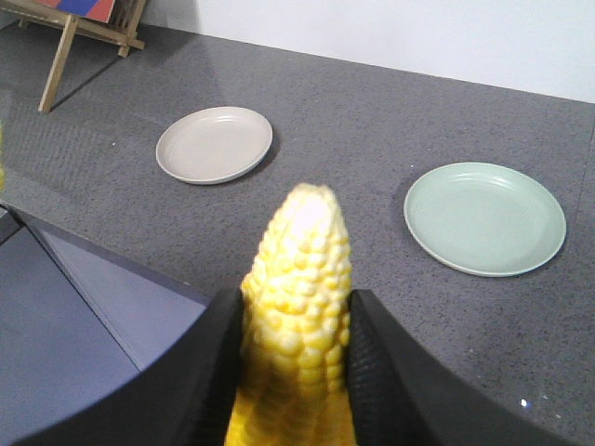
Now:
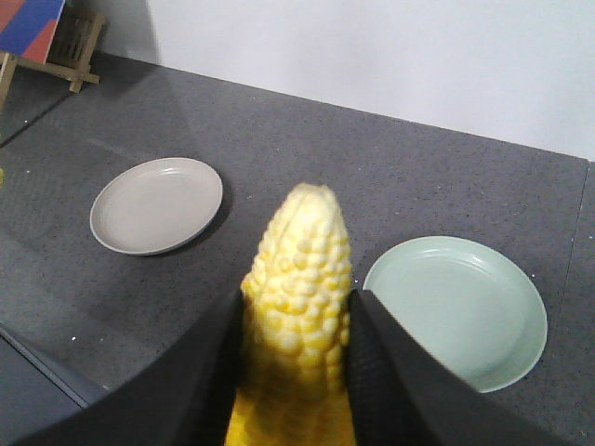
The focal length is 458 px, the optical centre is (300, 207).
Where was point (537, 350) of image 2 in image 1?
[557, 245]
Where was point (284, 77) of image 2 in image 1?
[319, 40]
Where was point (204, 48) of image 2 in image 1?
[244, 15]
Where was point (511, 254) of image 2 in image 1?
[532, 178]
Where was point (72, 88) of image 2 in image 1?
[120, 53]
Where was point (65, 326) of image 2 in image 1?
[144, 240]
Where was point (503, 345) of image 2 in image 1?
[528, 243]
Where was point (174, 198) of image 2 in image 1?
[227, 140]
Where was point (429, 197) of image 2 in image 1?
[457, 136]
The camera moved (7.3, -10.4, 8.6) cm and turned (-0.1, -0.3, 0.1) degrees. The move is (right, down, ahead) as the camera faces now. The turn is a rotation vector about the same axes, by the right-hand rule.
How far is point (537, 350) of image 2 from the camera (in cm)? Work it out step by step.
Match in image 1: (557, 245)
Lens distortion: small
With the camera's turn undone = (557, 245) rotated by (0.1, 0.3, -0.1) degrees = (560, 244)
Shift in y = 244 − 350 = -106 px
Pixels from centre = 244 − 207 = 37 px
Depth = (focal length × move down − pixels from centre × move ahead) ÷ shift = (458 × (-10.4) − 37 × 8.6) ÷ (-106) = (-4763.2 − 318.2) ÷ (-106) = -5081.4 ÷ (-106) = 47.9 cm
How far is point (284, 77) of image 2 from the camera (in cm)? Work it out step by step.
Match in image 1: (319, 40)
Lens distortion: small
With the camera's turn undone = (319, 40) rotated by (0.1, 0.3, -0.1) degrees = (321, 39)
Shift in y = 39 − 77 = -38 px
Pixels from centre = 39 − 207 = -168 px
Depth = (focal length × move down − pixels from centre × move ahead) ÷ shift = (458 × (-10.4) − (-168) × 8.6) ÷ (-38) = (-4763.2 − (-1444.8)) ÷ (-38) = -3318.4 ÷ (-38) = 87.3 cm
